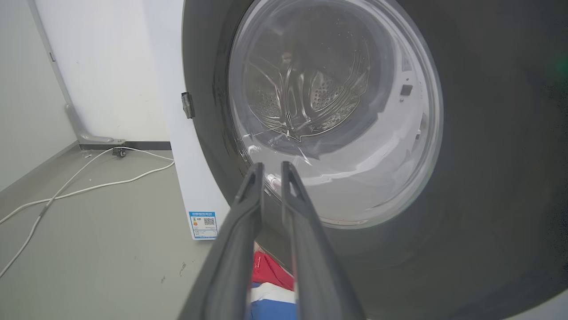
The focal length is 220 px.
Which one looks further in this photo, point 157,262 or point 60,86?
point 60,86

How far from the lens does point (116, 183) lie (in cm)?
88.8

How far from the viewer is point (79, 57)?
0.851 meters

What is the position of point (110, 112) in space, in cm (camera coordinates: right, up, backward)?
(-79.6, 19.5, -99.0)

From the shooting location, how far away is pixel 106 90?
3.067 ft

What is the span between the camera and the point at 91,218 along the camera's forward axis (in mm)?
726

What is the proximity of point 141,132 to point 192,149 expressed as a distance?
2.509ft

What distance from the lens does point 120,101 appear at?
0.966 meters

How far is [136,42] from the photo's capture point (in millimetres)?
840

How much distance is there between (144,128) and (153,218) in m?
0.518

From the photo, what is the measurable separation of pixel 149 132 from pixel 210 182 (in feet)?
2.417

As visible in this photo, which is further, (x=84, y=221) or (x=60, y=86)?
(x=60, y=86)

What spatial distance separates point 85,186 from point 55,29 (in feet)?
2.058

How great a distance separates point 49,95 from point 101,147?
12.08 inches

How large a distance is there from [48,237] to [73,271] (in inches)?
7.74

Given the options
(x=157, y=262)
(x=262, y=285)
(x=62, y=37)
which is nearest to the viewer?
(x=262, y=285)

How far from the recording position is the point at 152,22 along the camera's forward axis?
1.163ft

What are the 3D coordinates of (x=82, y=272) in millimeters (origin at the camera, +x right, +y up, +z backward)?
(-546, -326, -567)

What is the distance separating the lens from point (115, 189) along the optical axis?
861 millimetres

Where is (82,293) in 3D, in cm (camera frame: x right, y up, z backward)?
(-50.8, -35.4, -52.1)

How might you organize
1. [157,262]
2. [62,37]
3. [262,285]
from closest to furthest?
[262,285]
[157,262]
[62,37]

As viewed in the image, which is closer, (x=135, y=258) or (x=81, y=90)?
(x=135, y=258)

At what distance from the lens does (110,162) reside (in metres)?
1.019
